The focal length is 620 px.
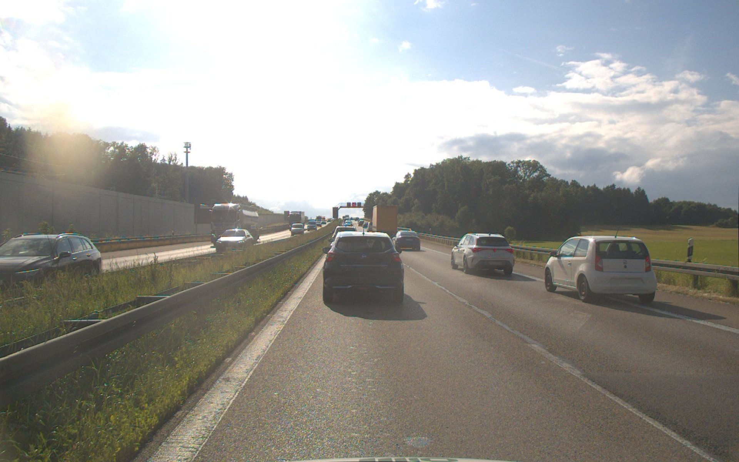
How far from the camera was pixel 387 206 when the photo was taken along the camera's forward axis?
76.1 metres

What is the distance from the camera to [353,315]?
37.7ft

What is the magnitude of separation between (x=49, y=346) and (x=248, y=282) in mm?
8552

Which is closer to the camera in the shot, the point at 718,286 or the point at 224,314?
the point at 224,314

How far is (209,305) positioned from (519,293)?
8.97m

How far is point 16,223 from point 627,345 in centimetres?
4871

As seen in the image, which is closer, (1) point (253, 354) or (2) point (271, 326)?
(1) point (253, 354)

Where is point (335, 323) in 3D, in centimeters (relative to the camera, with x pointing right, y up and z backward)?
(-67, -151, -1027)

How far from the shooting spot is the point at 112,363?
5180 mm

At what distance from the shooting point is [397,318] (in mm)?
10956

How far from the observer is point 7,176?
45.3 m

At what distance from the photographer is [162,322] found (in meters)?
6.77

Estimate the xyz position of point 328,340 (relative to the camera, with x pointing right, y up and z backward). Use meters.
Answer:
(-0.66, -1.51, -8.69)

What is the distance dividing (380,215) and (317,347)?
6817cm

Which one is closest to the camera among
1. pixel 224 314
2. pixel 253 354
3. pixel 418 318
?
pixel 253 354

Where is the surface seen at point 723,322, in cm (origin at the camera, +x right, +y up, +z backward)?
(622, -162, -1113)

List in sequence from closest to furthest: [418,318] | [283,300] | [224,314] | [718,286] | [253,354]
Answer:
[253,354] < [224,314] < [418,318] < [283,300] < [718,286]

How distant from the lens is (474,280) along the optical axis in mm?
19701

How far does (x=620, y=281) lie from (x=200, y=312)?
9.33 meters

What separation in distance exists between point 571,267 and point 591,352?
741 centimetres

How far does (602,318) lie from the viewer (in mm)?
11290

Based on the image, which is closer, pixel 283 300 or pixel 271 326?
pixel 271 326

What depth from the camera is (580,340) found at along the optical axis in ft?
29.3
